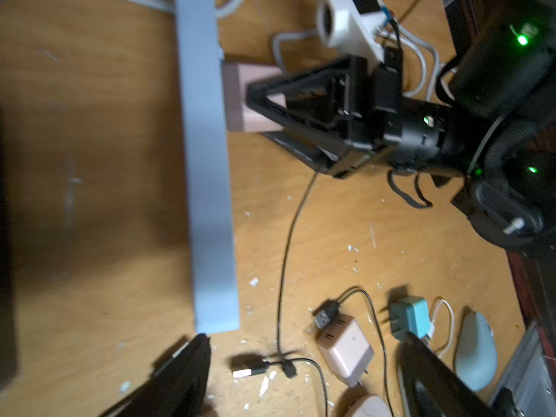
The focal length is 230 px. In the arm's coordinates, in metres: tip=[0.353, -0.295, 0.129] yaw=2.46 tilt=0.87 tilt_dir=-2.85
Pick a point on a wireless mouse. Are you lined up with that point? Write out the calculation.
Wireless mouse: pixel (476, 359)
Spot straight below the gripper: (241, 314)
Error right in the picture ≈ 0.356 m
Error up in the picture ≈ -0.095 m
Picture right, in the arm's axes = (cos(yaw), sin(yaw)) = (cos(2.46), sin(2.46)) = (-0.777, 0.630)
Picture up, in the arm's axes = (-sin(yaw), cos(yaw)) = (-0.630, -0.777)
Move = error right × picture right + error up × picture up = 0.356 × (-0.777, 0.630) + (-0.095) × (-0.630, -0.777) = (-0.217, 0.298) m
Target = tip + move = (0.353, -0.295) + (-0.217, 0.298) = (0.136, 0.003) m
Distance to move = √((-0.217)² + 0.298²) = 0.369 m
Lined up (within 0.02 m)? 0.369 ≥ 0.02, so no
